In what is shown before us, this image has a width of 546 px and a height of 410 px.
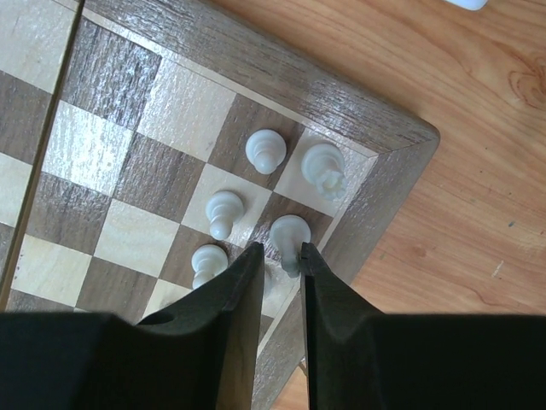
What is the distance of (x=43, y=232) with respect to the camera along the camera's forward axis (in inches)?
6.37

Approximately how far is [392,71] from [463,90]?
36mm

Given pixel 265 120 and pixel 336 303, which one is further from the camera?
pixel 265 120

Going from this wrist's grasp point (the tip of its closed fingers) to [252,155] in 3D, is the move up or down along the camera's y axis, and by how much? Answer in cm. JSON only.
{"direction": "up", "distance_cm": 3.8}

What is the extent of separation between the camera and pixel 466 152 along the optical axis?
0.577 feet

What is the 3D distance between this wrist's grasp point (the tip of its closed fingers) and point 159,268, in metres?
0.060

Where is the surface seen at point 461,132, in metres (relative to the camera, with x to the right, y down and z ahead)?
(0.092, -0.035, 0.172)

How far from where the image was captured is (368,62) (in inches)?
6.27

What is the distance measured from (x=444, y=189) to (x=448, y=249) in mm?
37

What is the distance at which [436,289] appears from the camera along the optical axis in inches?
8.20

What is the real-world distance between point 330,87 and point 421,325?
4.76 inches

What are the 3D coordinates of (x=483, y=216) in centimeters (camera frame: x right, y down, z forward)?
(11.3, 0.6, 19.0)

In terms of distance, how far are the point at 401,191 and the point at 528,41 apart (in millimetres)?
90

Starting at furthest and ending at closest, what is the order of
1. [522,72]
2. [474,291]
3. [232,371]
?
[474,291], [522,72], [232,371]

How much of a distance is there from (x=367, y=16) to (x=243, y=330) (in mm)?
134

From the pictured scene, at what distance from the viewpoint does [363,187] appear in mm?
156

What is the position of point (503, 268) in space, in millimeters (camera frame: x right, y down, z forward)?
(134, 37, 203)

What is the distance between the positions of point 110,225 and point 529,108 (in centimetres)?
20.0

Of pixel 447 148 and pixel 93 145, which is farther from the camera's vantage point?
pixel 447 148

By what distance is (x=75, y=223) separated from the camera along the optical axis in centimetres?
16.0

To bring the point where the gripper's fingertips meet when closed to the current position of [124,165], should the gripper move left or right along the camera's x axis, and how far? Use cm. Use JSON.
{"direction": "left", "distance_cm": 6.3}

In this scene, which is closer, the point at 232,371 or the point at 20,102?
the point at 232,371

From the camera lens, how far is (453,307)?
0.701 ft

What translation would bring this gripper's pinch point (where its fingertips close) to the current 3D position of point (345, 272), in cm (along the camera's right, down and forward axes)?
(3.1, 1.4, 2.4)

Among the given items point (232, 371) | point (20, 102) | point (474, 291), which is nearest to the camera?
point (232, 371)

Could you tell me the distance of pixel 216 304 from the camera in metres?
0.084

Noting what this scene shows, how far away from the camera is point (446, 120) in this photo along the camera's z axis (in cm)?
16.9
